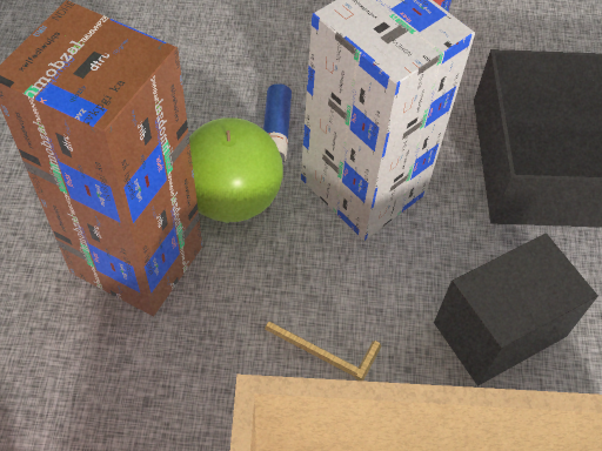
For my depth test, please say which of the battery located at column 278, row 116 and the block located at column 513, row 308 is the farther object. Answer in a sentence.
Of the battery located at column 278, row 116 and the block located at column 513, row 308, the more remote from the camera is the battery.
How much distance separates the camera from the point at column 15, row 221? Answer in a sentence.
The point at column 15, row 221 sits 0.611 m from the camera.
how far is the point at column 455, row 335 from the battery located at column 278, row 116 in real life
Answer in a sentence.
From the battery located at column 278, row 116 to the point at column 455, row 335 it is 0.228 m.
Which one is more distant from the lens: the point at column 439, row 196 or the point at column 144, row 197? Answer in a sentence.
For the point at column 439, row 196 versus the point at column 144, row 197, the deeper object is the point at column 439, row 196.
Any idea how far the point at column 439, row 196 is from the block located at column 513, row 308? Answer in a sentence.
From the point at column 439, row 196 to the block located at column 513, row 308 it is 0.148 m.
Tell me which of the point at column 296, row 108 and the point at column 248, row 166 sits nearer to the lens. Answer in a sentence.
In this photo, of the point at column 296, row 108 and the point at column 248, row 166, the one closer to the camera is the point at column 248, row 166.
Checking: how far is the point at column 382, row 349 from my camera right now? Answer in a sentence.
Relative to the camera, the point at column 382, row 349 sits at a depth of 0.568 m.
